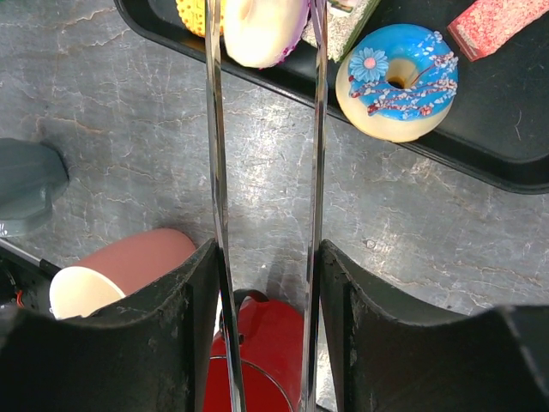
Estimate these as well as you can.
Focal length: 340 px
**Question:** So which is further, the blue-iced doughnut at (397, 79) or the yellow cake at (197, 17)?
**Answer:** The yellow cake

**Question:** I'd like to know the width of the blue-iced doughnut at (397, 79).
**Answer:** 6.5 cm

